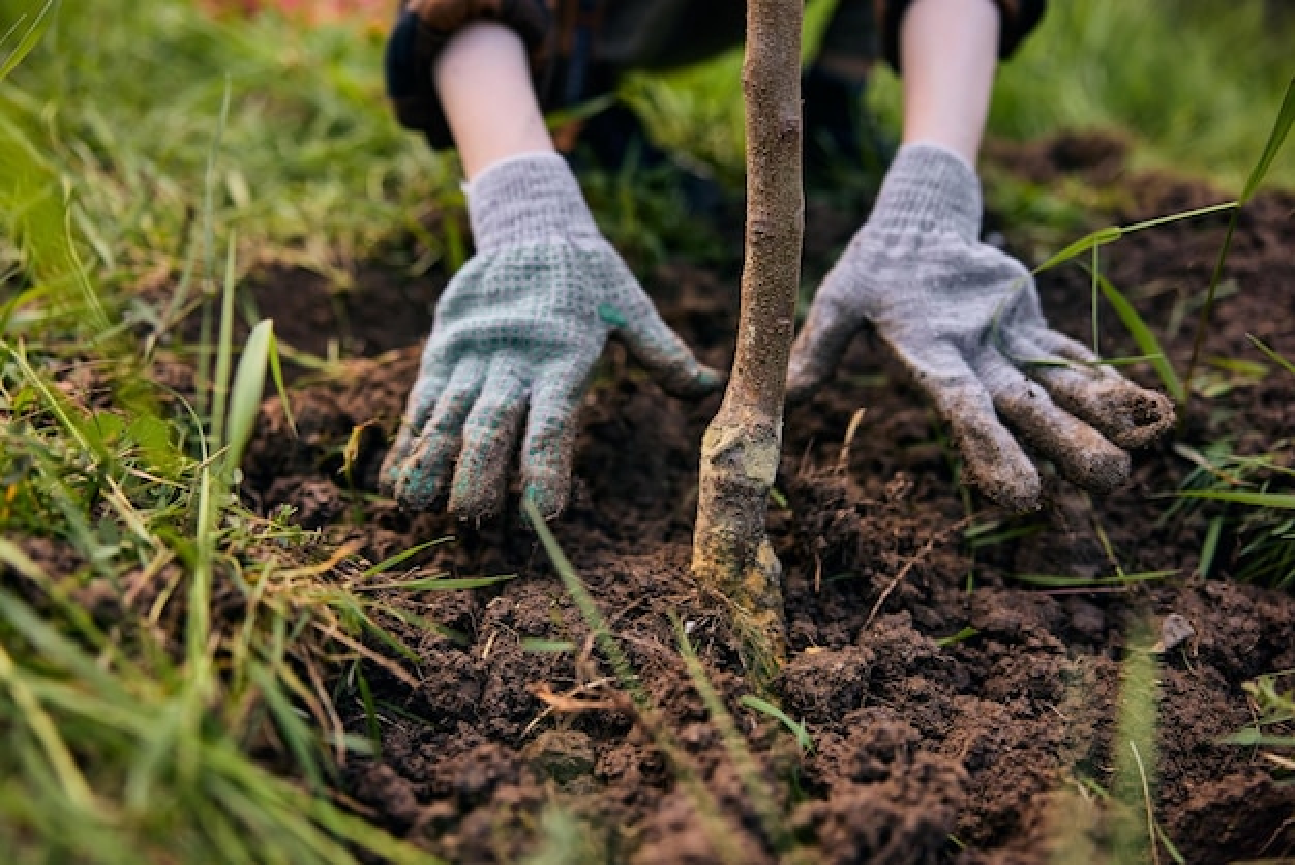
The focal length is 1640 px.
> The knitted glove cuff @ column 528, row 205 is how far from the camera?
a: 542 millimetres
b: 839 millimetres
b
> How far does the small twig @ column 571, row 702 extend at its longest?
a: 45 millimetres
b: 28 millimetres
a
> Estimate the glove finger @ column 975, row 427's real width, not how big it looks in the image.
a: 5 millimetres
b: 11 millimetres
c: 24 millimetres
c
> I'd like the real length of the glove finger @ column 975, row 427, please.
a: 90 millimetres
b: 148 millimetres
a
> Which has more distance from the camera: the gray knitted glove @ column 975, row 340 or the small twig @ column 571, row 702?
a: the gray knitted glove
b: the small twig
a
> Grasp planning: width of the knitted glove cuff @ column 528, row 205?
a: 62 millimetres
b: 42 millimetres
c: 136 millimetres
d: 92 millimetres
a
